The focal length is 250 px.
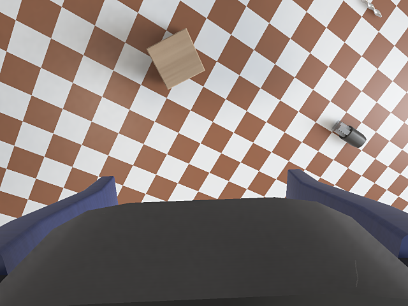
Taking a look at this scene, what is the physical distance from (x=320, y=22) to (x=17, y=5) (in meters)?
0.246

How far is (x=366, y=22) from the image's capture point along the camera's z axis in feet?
0.765

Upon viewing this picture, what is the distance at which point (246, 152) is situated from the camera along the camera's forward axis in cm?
26.4

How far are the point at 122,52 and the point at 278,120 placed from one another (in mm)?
160

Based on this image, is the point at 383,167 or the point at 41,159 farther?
the point at 383,167

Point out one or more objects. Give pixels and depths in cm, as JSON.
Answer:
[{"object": "block", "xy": [176, 58], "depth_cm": 18.6}, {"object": "plug", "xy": [349, 134], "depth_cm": 26.3}]

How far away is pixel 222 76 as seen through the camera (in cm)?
23.0

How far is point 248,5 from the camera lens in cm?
21.0

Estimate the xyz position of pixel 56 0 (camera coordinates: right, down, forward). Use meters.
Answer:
(-0.110, -0.114, 0.187)

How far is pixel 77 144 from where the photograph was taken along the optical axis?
0.231 m

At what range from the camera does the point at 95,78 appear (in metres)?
0.212

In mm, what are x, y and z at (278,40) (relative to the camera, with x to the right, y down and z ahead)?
(68, -102, 226)

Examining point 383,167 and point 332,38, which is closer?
point 332,38

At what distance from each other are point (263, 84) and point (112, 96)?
13.9 cm

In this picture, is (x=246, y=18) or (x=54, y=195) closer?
(x=246, y=18)

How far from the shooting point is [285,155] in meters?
0.274

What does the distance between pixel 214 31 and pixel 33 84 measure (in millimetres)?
156

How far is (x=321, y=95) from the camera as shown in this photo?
0.254 metres
